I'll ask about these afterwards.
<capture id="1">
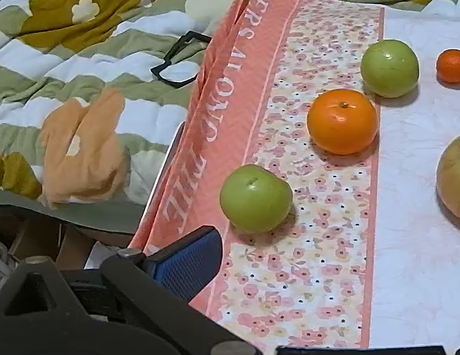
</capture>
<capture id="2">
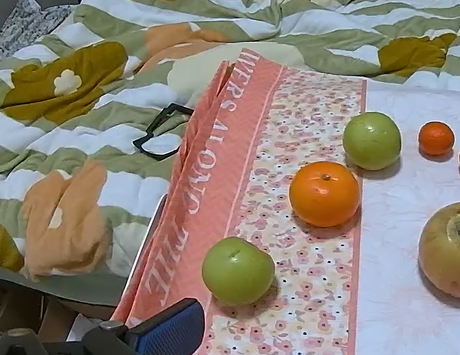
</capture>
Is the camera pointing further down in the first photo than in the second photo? Yes
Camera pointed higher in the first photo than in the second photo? No
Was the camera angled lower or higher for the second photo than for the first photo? Higher
